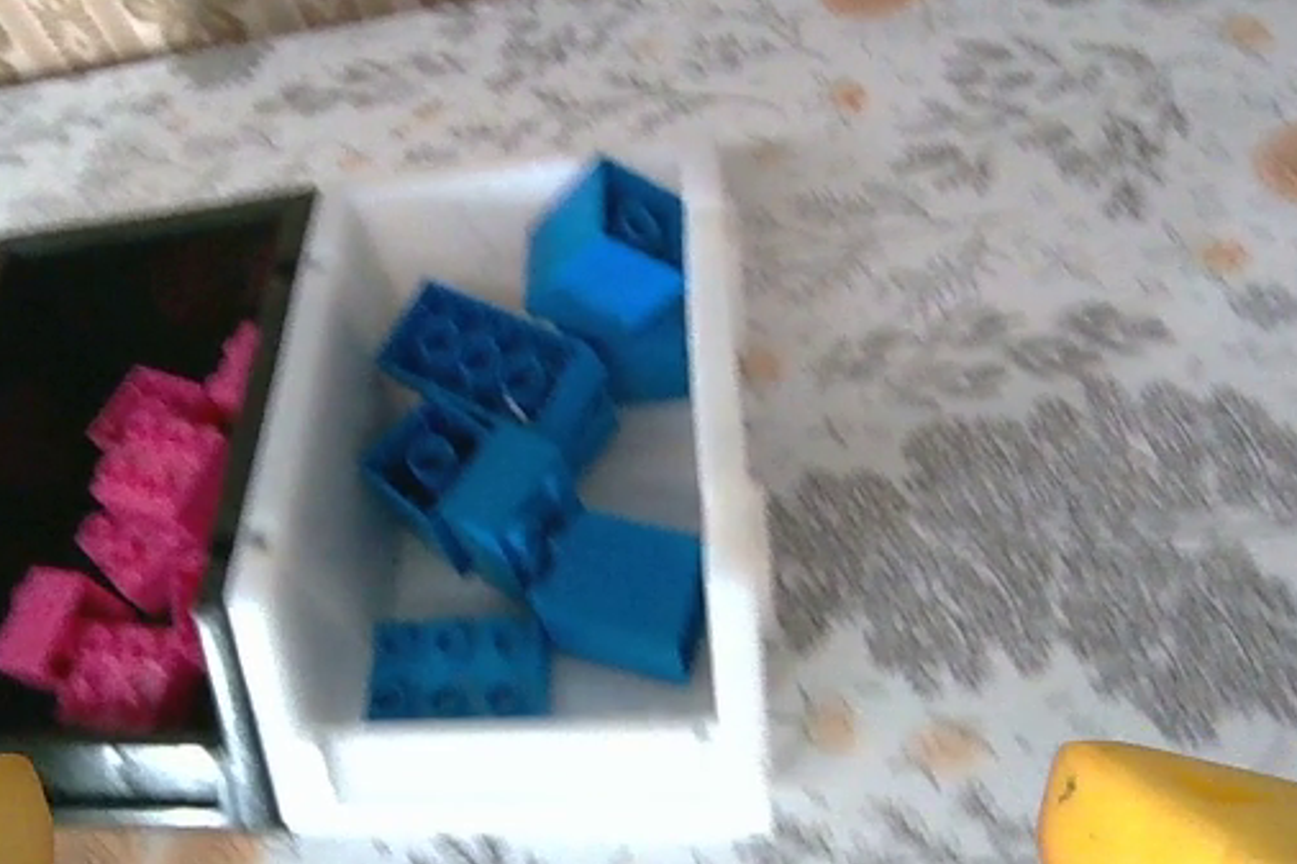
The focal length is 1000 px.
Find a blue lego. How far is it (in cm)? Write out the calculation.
Location: (437, 667)
Edges: (372, 669), (549, 669)
Apparent size = 549 - 372 = 177 px
Real size ~ 4.9 cm
Distance = focal length * real size / apparent size = 1000 * 4.9 / 177 = 27.7 cm
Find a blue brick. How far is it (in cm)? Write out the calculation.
Location: (465, 352)
Edges: (401, 318), (615, 423)
Apparent size = sqrt((615 - 401)**2 + (423 - 318)**2) = 238 px
Real size ~ 7.4 cm
Distance = focal length * real size / apparent size = 1000 * 7.4 / 238 = 31.1 cm
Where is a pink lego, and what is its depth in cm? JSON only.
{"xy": [55, 603], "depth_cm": 30.0}
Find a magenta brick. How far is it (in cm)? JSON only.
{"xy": [134, 552], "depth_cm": 31.4}
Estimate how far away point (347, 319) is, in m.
0.29
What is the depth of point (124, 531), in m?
0.32
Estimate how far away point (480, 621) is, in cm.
27.7
